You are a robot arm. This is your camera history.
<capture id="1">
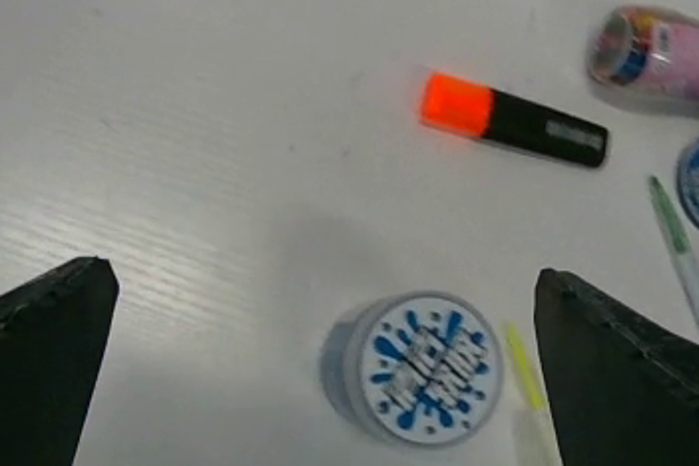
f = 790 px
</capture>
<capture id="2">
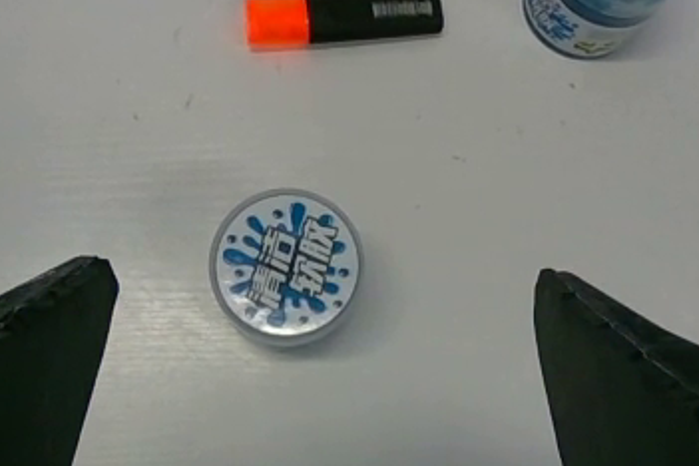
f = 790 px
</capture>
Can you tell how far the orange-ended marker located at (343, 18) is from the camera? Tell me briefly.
It's roughly 41 cm from the lens.
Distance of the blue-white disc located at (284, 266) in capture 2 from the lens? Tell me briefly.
The camera is 32 cm from the blue-white disc located at (284, 266) in capture 2.
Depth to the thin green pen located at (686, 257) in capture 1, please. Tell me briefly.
I'd say 43 cm.
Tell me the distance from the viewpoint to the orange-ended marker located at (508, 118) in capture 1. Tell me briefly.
I'd say 40 cm.
